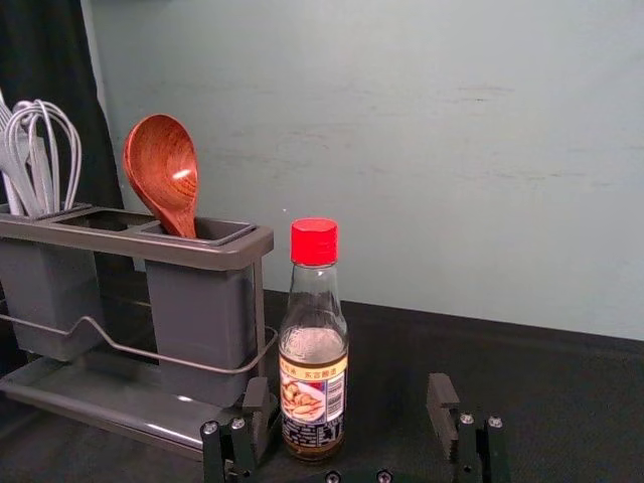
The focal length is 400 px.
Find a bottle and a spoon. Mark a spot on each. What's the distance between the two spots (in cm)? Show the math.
Bottle: at (313, 363), depth ≈ 24.6 cm
Spoon: at (163, 174), depth ≈ 26.9 cm
Difference in the image plane ≈ 15.9 cm
Depth difference = 26.9 - 24.6 = 2.3 cm
Distance = sqrt(difference in the image plane^2 + depth difference^2) = sqrt(15.9^2 + 2.3^2) = 16.1 cm
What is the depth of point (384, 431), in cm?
31.3
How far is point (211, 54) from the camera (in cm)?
77.8
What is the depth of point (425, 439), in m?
0.305
